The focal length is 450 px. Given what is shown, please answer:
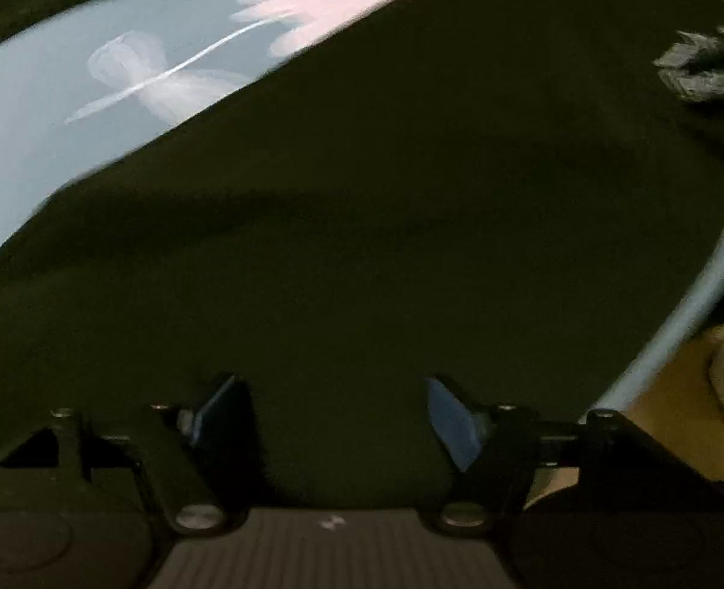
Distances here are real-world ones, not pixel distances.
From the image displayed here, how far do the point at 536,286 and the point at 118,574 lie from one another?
167 millimetres

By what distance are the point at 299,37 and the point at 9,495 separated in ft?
0.785

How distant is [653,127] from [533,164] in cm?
10.5

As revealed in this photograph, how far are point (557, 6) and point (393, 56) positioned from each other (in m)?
0.146

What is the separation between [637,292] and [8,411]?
0.888ft

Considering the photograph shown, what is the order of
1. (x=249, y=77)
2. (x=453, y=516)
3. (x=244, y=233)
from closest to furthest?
1. (x=453, y=516)
2. (x=244, y=233)
3. (x=249, y=77)

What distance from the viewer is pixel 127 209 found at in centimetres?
16.5

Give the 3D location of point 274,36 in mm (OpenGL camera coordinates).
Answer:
(-46, 141, -215)

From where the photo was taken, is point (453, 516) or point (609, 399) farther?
point (609, 399)

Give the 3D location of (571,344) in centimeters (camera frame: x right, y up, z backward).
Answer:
(8.3, -2.0, -16.4)

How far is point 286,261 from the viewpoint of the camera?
167 millimetres

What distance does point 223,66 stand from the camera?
204 mm

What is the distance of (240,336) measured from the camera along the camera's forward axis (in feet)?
0.513

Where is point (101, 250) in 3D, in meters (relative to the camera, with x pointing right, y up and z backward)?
(-0.105, 0.017, -0.161)

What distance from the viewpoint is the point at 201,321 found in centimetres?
15.7

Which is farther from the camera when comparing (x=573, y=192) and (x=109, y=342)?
(x=573, y=192)

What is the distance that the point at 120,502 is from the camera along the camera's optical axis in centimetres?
5.9

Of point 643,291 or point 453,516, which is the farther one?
point 643,291

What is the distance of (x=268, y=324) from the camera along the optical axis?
0.159m

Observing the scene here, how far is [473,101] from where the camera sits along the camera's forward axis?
198 millimetres

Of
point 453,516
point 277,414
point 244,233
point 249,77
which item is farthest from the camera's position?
point 249,77

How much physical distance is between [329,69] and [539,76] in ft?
0.373

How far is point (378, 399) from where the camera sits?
15.0cm
